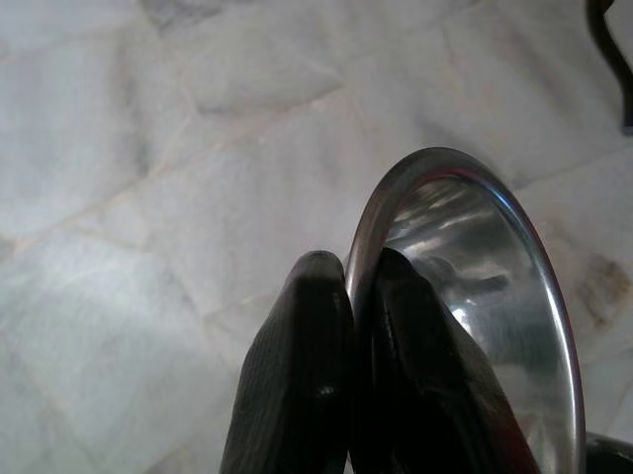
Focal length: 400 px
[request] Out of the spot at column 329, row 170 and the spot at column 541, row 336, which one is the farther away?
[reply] spot at column 329, row 170
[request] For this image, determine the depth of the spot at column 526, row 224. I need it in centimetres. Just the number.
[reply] 15.8
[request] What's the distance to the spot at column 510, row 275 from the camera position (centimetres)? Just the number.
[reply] 16.2
